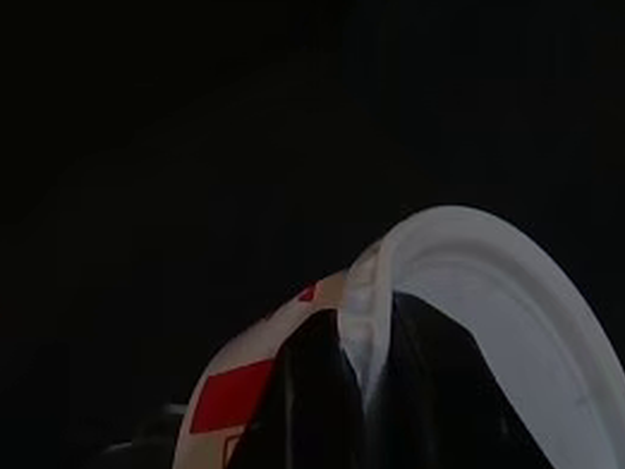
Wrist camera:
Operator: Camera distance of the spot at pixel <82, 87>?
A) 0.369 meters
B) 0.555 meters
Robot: B)
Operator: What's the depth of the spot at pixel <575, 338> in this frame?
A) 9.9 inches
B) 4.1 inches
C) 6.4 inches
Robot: C)
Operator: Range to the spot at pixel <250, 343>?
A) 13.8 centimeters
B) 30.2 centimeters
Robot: A)
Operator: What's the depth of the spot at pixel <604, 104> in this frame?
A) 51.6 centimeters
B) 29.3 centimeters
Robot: A)
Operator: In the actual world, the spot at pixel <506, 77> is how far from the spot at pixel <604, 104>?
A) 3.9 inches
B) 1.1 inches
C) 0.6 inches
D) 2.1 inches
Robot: D)
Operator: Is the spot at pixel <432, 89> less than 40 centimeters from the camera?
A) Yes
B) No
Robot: B)
